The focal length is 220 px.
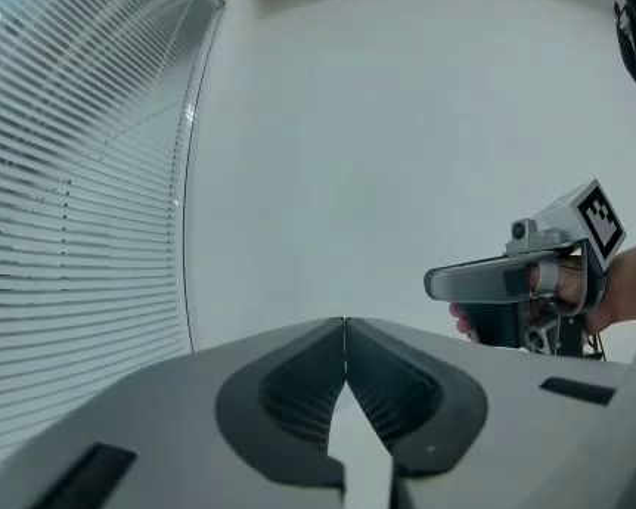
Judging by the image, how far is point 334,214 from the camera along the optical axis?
2.090ft

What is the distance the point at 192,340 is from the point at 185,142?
0.557 m

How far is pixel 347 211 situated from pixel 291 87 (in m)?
0.507

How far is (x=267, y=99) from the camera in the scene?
686 millimetres

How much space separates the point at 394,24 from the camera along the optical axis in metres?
0.548

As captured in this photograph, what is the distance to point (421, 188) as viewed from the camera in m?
0.562

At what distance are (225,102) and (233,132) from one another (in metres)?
0.123

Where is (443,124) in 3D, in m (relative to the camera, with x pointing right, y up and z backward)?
(0.377, 0.387, -0.530)

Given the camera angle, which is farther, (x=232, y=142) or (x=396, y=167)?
(x=232, y=142)

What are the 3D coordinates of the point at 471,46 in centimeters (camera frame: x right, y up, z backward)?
(55.5, 75.6, -47.3)

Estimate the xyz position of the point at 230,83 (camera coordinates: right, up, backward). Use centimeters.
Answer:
(-36.5, 63.9, -68.9)

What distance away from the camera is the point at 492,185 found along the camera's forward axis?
50.4cm

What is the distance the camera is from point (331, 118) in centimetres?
62.2

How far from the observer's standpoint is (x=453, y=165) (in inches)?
20.94

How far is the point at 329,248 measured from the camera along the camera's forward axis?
0.646 metres

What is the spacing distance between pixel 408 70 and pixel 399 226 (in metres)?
0.550

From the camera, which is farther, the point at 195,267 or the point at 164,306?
the point at 195,267

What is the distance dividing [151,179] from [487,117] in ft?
3.211

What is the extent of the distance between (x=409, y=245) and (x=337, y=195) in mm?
253

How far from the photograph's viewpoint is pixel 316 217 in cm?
65.3

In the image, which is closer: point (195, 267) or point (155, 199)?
point (155, 199)
